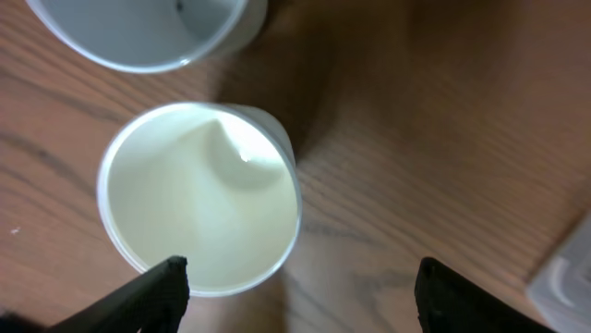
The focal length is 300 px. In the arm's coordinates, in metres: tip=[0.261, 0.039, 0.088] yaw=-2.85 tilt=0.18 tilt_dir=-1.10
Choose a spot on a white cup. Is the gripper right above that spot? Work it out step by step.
White cup: pixel (210, 26)
Where the gripper would land: (301, 178)
Gap right in the picture ≈ -0.053 m
Gap up in the picture ≈ 0.089 m
Picture right, in the arm's axes = (cos(yaw), sin(yaw)) = (cos(-2.85), sin(-2.85)) = (-0.958, -0.287)
Picture up, in the arm's axes = (-sin(yaw), cos(yaw)) = (0.287, -0.958)
Move = gap right × picture right + gap up × picture up = -0.053 × (-0.958, -0.287) + 0.089 × (0.287, -0.958) = (0.076, -0.070) m
New position = tip + move = (0.261, 0.039) + (0.076, -0.070) = (0.337, -0.031) m
Length of the move = √(0.076² + (-0.070)²) = 0.103 m
Lined up (within 0.02 m)? 0.103 ≥ 0.02, so no
